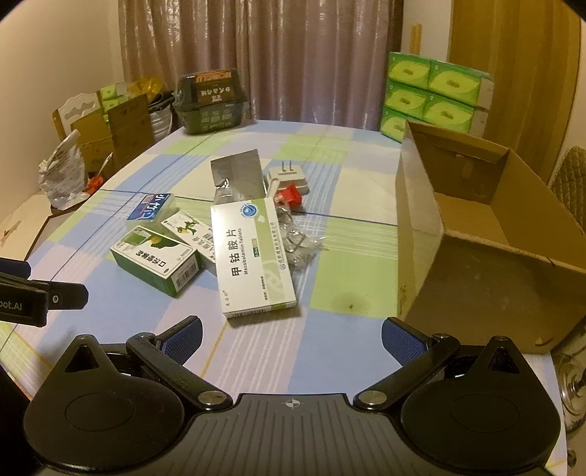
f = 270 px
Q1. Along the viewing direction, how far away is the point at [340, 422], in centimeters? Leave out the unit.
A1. 5.0

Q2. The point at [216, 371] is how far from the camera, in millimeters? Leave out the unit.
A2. 221

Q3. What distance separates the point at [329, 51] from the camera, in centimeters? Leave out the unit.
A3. 118.9

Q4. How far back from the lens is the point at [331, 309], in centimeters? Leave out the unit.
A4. 27.6

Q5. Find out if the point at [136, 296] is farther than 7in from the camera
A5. Yes

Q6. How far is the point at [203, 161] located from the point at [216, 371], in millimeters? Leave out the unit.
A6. 460

